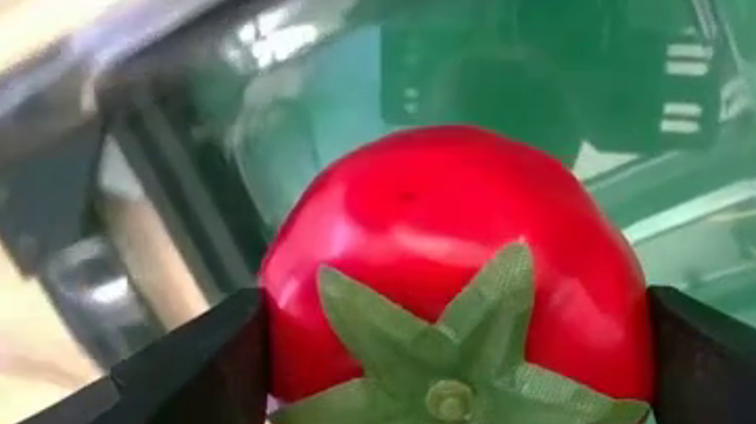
**How far the fingers are from the small red tomato at column 452, row 326 in inches? Leave out the unit.**
1.1

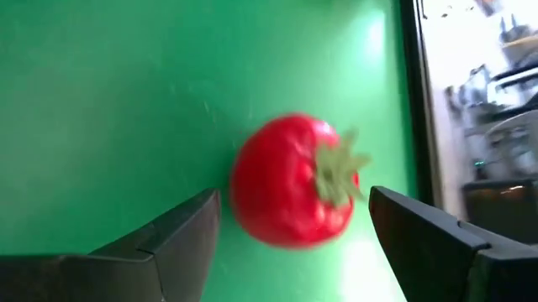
**How far the fingers are from the small bright red tomato-like fruit at column 290, row 179 in inches? Leave out the unit.**
0.5

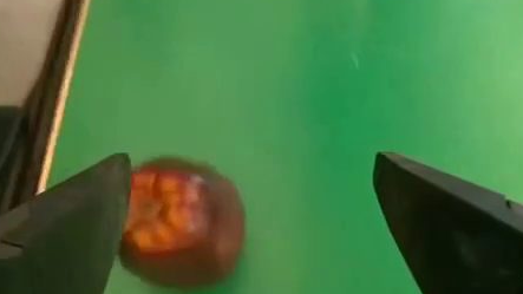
**How far the fingers are from the apple at column 181, row 221 in inches? Leave out the unit.**
2.6

